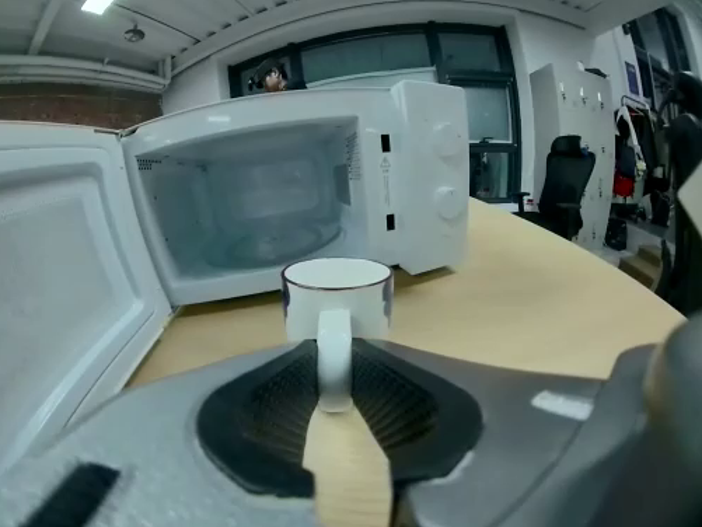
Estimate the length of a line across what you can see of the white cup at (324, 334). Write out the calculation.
Real size: about 6.1 cm
Edge pixels: (287, 334), (387, 334)
Size in pixels = 387 - 287 = 100 px
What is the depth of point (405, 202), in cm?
25.7
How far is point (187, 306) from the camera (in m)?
0.28
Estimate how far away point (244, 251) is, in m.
0.35
